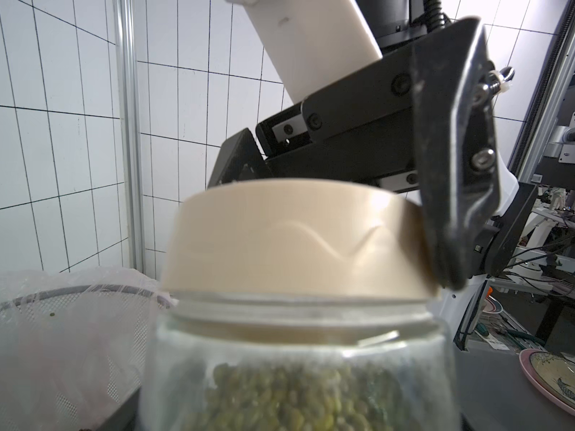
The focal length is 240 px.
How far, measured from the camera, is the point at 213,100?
62.9cm

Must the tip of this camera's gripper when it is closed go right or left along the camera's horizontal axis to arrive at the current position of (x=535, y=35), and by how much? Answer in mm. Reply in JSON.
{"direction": "right", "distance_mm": 539}

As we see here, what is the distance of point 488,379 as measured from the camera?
1.900 feet

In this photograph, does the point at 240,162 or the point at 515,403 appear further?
the point at 515,403

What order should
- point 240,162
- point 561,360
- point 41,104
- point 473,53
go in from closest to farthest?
1. point 473,53
2. point 240,162
3. point 41,104
4. point 561,360

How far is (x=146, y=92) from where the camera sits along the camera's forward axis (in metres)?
0.649

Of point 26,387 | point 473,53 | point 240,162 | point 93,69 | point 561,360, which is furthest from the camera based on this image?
point 561,360

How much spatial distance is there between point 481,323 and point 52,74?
4.017ft

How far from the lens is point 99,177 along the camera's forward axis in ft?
2.028

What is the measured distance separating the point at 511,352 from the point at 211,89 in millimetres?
1053

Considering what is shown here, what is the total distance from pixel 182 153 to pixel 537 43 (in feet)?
2.871

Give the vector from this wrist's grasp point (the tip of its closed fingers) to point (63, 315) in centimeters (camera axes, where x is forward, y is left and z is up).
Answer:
(20.5, 27.3, -6.2)

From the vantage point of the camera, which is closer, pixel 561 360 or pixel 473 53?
pixel 473 53

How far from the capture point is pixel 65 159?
531 millimetres

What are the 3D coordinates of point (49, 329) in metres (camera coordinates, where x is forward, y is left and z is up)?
(0.294, 0.280, -0.125)

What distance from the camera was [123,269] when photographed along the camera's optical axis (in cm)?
33.6

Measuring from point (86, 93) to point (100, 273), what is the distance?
0.447 meters

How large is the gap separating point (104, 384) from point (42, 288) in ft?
0.493

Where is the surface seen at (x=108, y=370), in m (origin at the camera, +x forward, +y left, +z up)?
(0.338, 0.243, -0.198)

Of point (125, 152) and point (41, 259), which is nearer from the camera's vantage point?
point (41, 259)

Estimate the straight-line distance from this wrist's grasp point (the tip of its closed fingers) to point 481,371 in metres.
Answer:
0.775

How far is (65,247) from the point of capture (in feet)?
1.838

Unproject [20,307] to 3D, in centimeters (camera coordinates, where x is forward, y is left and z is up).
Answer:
(28.0, 29.7, -9.6)

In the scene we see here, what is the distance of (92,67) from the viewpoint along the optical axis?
0.559 m

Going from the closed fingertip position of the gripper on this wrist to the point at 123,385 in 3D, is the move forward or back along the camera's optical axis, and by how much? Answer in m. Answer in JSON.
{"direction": "forward", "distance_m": 0.254}

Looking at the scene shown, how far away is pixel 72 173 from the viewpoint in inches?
21.59

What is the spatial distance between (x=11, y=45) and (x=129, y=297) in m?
0.455
